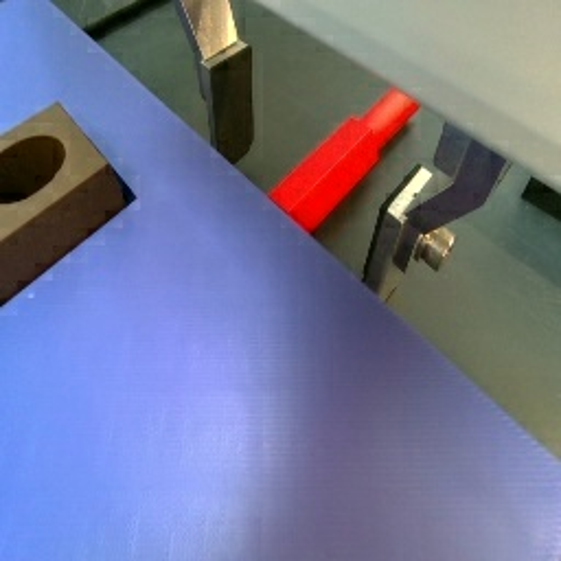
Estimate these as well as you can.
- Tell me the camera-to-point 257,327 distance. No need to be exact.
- 7 centimeters.
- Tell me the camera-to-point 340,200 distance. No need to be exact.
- 16 centimeters.
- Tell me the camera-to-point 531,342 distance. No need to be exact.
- 12 centimeters.
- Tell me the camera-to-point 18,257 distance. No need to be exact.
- 7 centimeters.
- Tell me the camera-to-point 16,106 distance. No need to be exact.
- 11 centimeters.
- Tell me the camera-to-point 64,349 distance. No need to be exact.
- 7 centimeters.
